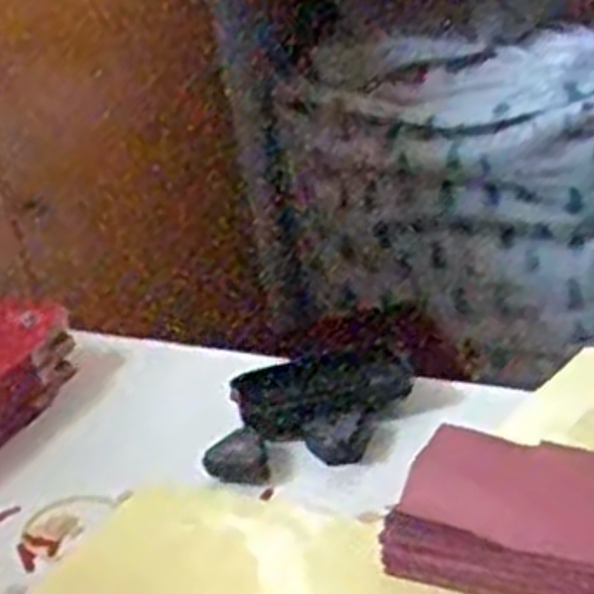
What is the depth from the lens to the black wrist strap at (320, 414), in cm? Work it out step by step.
Opposite edges: (218, 441), (406, 396)
True size parallel to the image plane ~ 12.1 cm
Apparent size = sqrt((406 - 218)**2 + (441 - 396)**2) = 193 px
Focal length ~ 1170 px
Depth = focal length * true size / apparent size = 1170 * 12.1 / 193 = 73.4 cm
